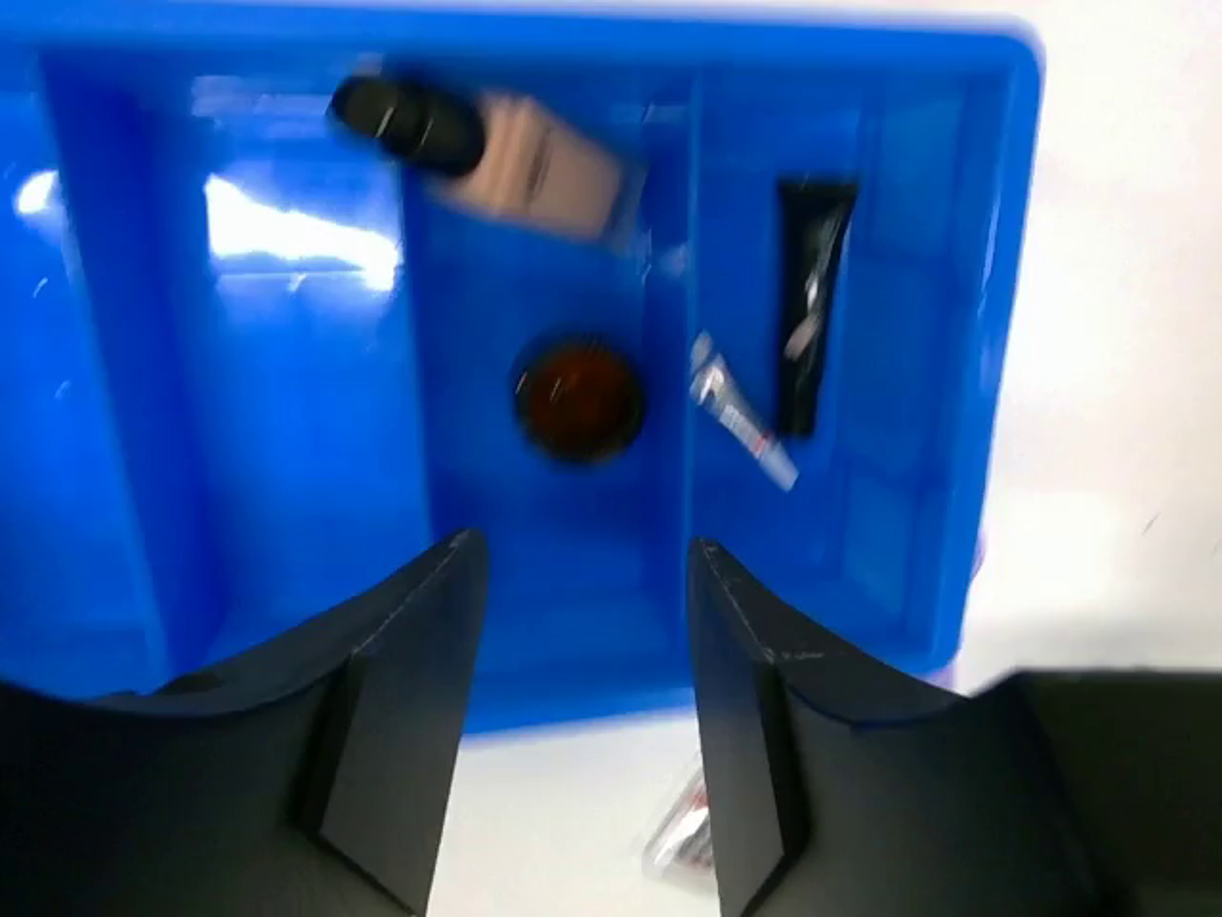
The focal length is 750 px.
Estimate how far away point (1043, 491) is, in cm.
34.4
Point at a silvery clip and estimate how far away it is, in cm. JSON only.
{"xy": [743, 413], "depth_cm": 29.2}
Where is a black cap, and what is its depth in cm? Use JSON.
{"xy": [432, 128], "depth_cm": 18.0}
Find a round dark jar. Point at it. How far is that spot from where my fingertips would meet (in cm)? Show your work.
Where the fingertips would meet: pixel (580, 549), depth ≈ 14.9 cm
Round dark jar: pixel (579, 396), depth ≈ 24.8 cm
Ahead = object depth - fingertip depth = 24.8 - 14.9 = 9.9 cm
Right of the fingertips ≈ -0.4 cm
Down from the fingertips ≈ -3.9 cm
Straight-line distance = √(ahead² + right² + down²) = √(9.9² + (-0.4)² + (-3.9)²) = 10.6 cm
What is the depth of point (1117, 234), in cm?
31.1
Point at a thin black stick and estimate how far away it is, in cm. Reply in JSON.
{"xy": [808, 306], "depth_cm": 27.6}
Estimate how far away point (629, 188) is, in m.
0.26
